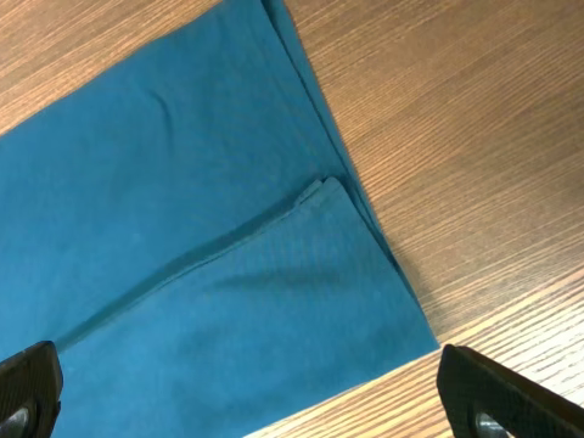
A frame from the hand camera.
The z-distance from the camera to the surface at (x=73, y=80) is 0.350 m.
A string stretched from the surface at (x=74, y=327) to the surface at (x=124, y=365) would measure 0.059 m.
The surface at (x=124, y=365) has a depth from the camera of 0.335 m.
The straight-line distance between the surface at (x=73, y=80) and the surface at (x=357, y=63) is 0.258 m.
